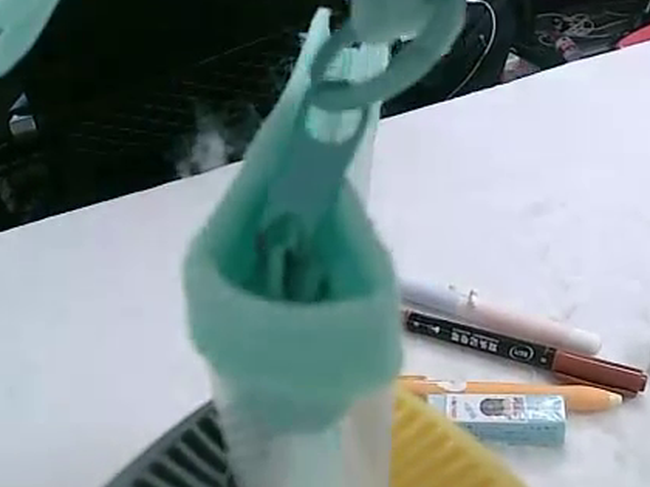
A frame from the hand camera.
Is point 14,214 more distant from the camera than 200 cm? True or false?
false

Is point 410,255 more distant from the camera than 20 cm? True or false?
true

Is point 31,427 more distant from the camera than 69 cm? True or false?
false

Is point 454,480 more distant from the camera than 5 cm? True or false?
true

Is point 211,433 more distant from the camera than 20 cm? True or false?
false

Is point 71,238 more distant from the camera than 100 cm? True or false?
false

